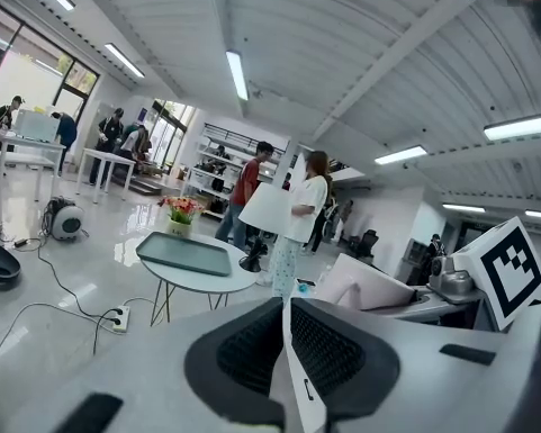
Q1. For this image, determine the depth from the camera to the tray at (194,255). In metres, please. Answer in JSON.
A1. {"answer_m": 0.62}

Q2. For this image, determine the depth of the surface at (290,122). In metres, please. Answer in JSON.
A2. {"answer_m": 3.80}

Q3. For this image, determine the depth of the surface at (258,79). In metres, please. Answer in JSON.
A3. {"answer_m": 2.56}

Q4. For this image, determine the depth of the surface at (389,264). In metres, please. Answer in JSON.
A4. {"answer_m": 4.00}

